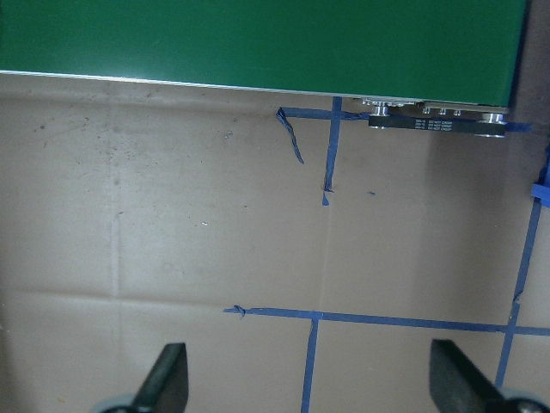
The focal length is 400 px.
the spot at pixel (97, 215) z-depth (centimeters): 47
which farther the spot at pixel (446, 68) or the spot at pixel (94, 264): spot at pixel (94, 264)
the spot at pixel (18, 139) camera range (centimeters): 45
